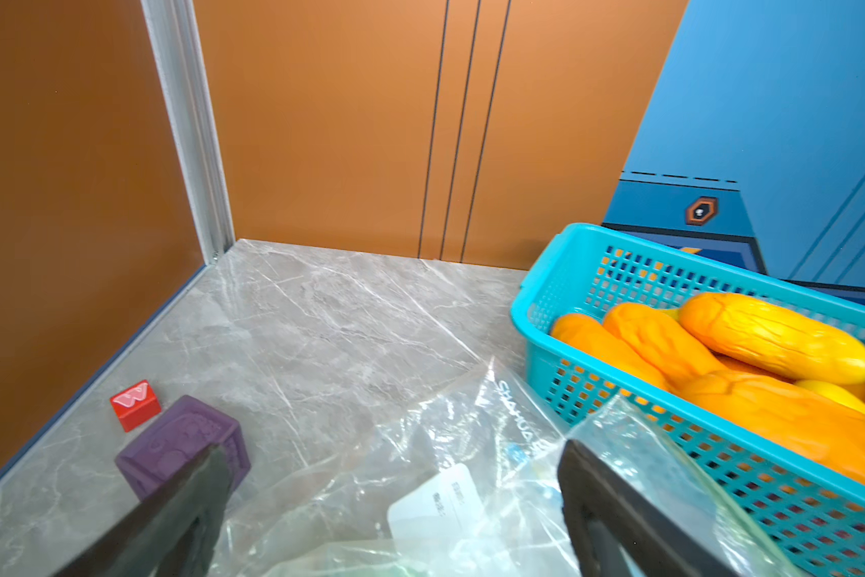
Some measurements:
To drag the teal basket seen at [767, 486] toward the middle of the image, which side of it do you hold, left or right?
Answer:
Left.
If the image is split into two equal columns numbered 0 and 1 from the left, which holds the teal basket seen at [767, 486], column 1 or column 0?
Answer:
Column 1.
